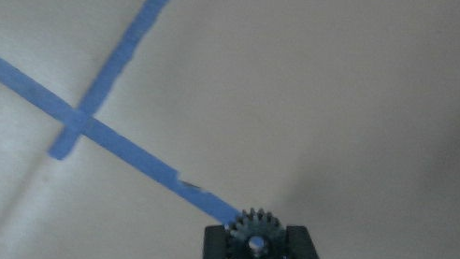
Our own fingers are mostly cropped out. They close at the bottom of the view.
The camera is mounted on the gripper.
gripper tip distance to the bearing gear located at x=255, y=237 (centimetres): 1.7
